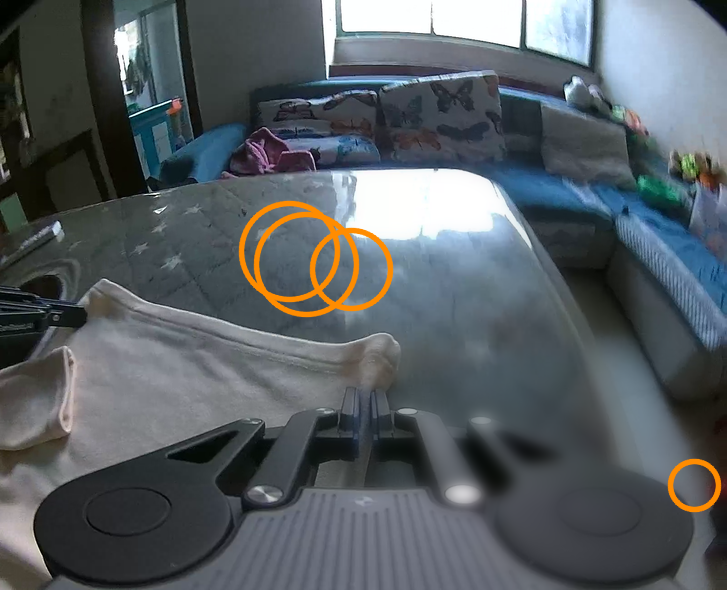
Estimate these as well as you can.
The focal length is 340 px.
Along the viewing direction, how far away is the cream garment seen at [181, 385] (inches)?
6.3 inches
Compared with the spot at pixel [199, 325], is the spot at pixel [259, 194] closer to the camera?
no
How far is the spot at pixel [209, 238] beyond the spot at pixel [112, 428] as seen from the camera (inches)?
6.8 inches
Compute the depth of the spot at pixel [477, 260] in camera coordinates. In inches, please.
10.5 inches
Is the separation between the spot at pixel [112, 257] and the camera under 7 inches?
no
